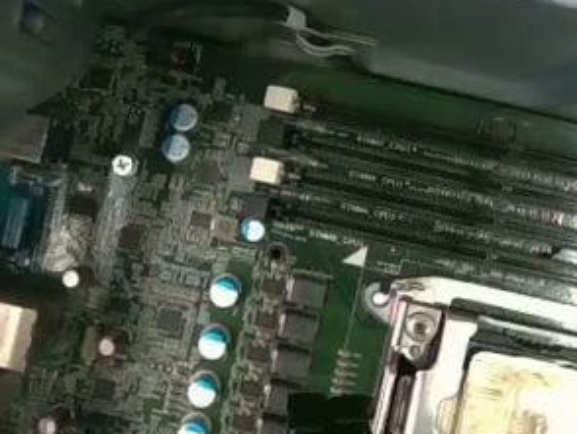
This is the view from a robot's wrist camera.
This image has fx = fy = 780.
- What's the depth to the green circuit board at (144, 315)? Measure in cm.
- Approximately 23.3 centimeters.
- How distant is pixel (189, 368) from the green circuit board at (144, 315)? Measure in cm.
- Approximately 2.0 centimeters.
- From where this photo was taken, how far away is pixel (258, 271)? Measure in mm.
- Approximately 232 millimeters.
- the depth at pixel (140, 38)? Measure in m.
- Approximately 0.227 meters.
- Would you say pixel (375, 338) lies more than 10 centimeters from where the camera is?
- Yes.
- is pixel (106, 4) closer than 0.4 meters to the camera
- Yes.
